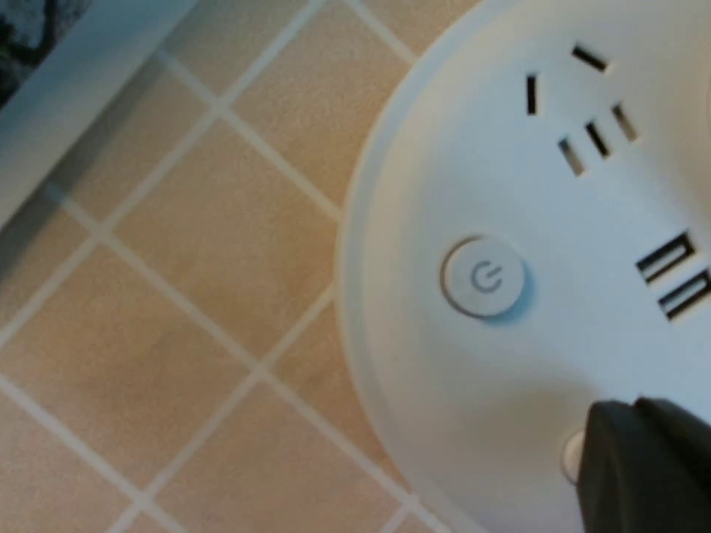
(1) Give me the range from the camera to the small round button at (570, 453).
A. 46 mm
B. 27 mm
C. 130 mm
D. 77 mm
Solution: C.
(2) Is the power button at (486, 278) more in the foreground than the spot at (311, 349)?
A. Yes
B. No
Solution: A.
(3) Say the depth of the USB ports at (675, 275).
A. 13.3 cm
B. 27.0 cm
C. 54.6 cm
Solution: A.
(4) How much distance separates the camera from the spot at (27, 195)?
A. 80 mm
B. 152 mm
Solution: B.
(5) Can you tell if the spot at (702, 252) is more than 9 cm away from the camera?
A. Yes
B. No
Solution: A.
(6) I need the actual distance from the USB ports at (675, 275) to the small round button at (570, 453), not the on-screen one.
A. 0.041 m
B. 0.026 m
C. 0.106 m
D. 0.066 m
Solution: A.
